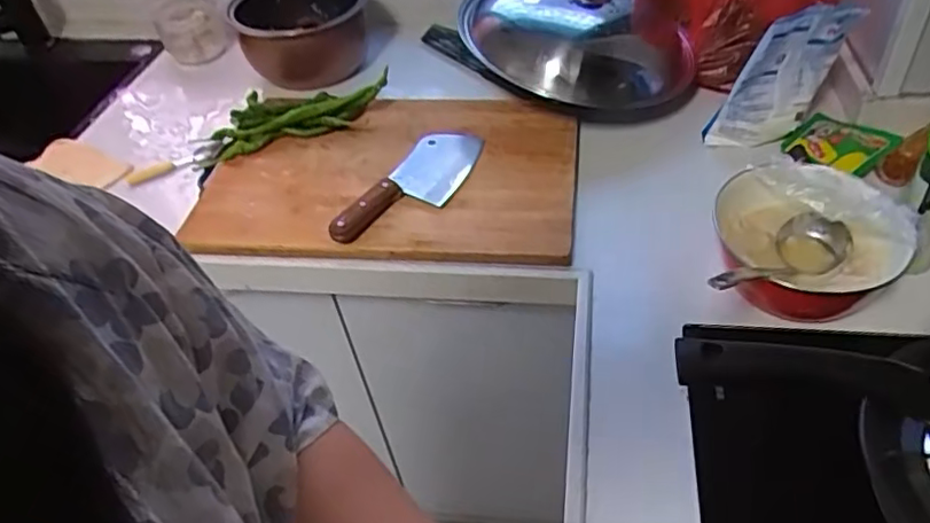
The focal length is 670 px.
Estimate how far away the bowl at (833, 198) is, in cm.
67.5
